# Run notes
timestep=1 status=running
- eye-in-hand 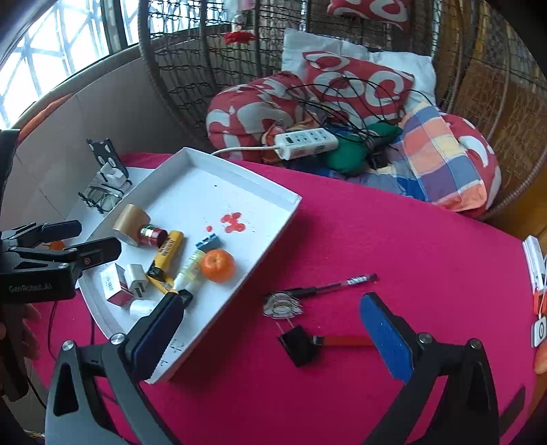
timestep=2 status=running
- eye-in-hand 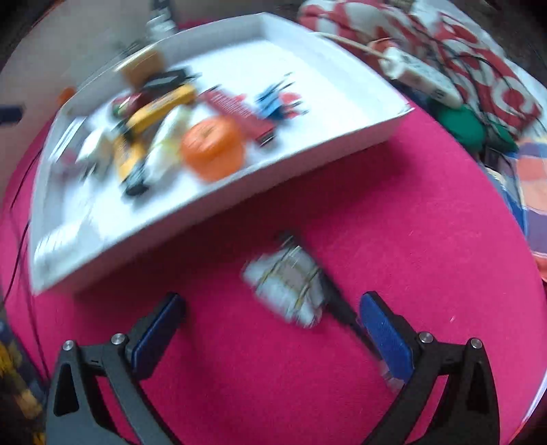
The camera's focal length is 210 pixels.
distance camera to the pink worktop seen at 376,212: 12 cm
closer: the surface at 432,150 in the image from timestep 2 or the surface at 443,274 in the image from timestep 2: The surface at 443,274 in the image from timestep 2
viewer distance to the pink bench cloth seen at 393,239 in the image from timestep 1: 28 cm
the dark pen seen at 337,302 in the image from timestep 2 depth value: 10 cm
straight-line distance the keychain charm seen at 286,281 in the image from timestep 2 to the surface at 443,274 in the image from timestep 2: 11 cm
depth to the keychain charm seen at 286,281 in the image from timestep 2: 9 cm
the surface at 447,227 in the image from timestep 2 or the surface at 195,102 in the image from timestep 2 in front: The surface at 447,227 in the image from timestep 2
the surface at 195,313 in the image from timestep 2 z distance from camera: 10 cm
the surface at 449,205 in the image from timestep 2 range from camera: 12 cm
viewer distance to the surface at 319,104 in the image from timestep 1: 54 cm
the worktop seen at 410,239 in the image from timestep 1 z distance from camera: 28 cm
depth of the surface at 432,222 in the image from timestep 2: 12 cm
